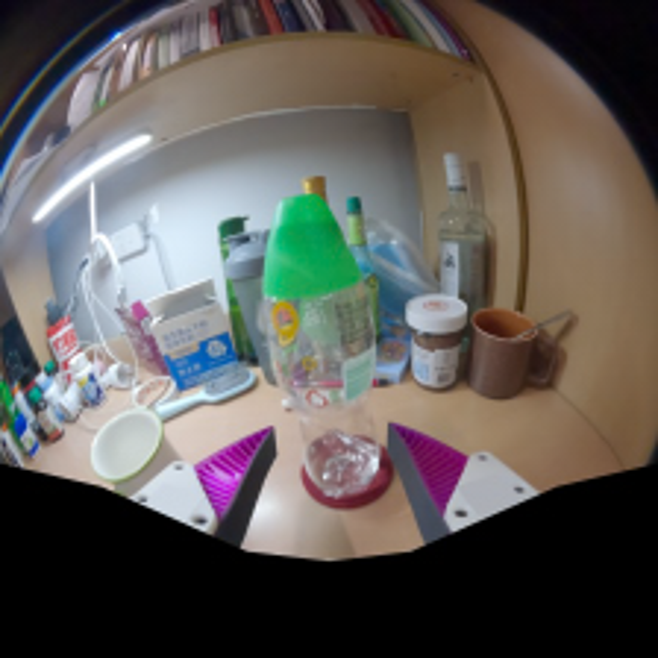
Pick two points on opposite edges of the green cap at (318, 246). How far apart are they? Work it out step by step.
Real size ~ 4.1 cm
Opposite edges: (268, 246), (348, 246)
Size in the image = 348 - 268 = 80 px
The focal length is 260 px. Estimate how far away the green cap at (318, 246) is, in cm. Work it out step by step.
Depth = focal length * real size / size in the image = 260 * 4.1 / 80 = 13.3 cm
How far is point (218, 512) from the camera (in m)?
0.067
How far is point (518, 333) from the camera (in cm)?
29.2
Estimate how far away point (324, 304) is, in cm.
12.7
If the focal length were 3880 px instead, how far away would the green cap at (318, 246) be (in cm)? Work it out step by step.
Depth = focal length * real size / size in the image = 3880 * 4.1 / 80 = 198.8 cm
